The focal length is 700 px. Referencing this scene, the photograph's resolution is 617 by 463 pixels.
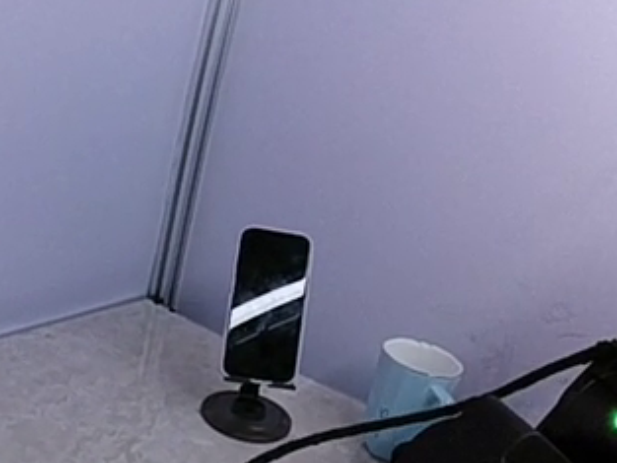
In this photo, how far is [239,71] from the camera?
0.93m

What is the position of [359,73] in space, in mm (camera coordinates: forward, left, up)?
(846, -64, 194)

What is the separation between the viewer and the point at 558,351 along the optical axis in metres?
0.76

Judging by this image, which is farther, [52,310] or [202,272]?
[202,272]

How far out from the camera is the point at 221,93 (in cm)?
94.3

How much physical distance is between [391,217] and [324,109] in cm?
16.0

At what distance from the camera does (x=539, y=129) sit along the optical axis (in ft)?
2.46

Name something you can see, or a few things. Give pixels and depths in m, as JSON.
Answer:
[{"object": "pale blue mug", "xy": [409, 391], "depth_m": 0.645}]

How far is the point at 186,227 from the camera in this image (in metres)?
0.99

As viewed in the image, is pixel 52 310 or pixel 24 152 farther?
pixel 52 310

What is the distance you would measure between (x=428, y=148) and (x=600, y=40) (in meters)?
0.24

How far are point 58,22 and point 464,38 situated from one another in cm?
45.4

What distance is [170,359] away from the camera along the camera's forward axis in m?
0.78

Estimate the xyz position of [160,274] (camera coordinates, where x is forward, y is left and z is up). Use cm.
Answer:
(99.8, 21.5, -6.2)

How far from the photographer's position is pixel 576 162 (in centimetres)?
73.4

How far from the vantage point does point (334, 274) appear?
35.06 inches

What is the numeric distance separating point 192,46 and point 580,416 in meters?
0.73
